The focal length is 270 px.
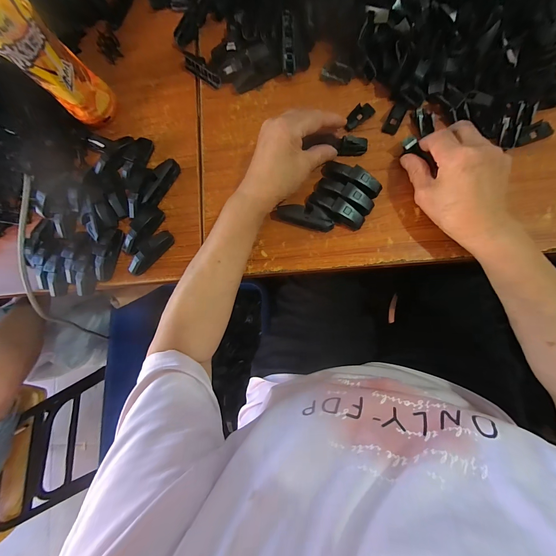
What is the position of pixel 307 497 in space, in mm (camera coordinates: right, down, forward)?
(21, 156, 190)

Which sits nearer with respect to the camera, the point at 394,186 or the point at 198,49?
the point at 394,186

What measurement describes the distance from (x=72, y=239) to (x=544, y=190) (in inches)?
24.30

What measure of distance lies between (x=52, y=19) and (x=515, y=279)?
77.4 cm

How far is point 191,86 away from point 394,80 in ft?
0.940

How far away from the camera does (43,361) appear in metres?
0.774

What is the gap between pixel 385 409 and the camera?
26.3cm

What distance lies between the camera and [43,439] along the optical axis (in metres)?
0.692

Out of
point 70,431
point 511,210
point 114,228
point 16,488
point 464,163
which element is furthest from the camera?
point 70,431

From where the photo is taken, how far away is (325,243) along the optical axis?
0.342m

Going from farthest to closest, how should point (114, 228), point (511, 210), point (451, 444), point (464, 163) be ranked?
point (114, 228), point (511, 210), point (464, 163), point (451, 444)

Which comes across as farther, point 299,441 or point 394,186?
point 394,186

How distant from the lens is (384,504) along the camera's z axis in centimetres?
18.0

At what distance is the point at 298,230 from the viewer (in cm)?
34.8

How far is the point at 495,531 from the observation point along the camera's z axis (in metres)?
0.162

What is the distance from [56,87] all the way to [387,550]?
567 mm

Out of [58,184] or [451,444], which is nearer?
[451,444]

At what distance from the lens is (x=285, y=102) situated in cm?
37.3

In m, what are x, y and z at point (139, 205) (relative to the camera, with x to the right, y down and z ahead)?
(-0.191, -0.099, 0.368)

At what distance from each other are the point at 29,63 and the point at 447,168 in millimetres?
482

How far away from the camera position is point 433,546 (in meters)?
0.152

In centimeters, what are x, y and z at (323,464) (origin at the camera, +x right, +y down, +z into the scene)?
(3.6, 14.8, 21.2)

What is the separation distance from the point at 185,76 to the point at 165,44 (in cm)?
7.0
